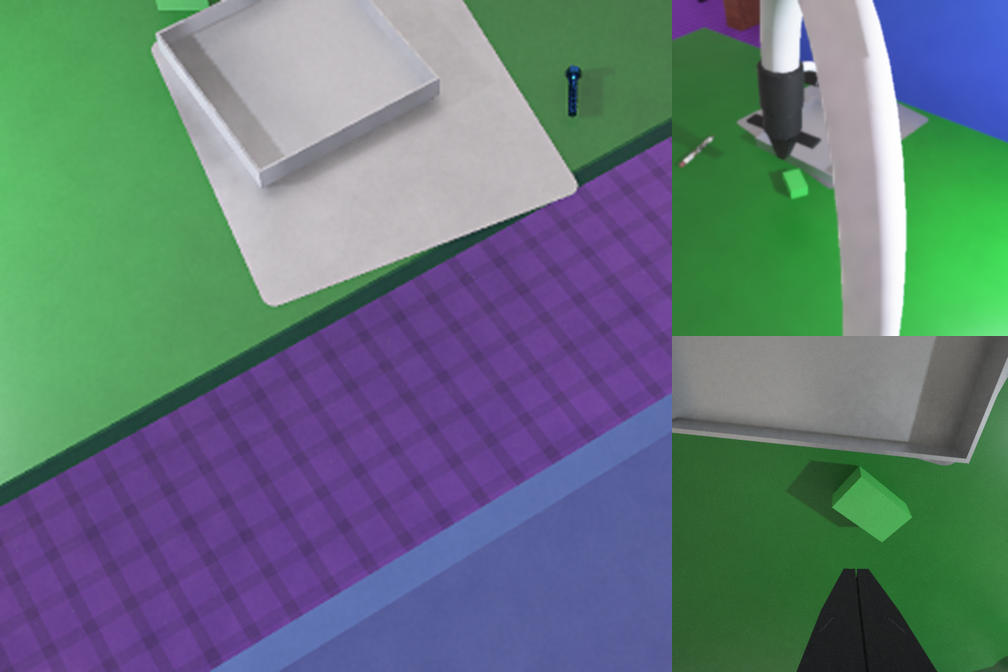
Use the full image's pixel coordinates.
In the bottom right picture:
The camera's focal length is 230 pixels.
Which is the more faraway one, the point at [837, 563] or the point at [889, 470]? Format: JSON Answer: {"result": "point at [837, 563]"}
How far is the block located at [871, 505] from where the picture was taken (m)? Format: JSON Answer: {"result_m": 0.16}
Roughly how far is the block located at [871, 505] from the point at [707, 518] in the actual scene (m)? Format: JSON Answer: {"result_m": 0.13}
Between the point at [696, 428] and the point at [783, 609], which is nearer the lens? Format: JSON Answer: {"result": "point at [696, 428]"}
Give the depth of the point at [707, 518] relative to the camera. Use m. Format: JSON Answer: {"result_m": 0.19}
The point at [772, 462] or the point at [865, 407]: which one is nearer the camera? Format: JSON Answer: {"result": "point at [865, 407]"}
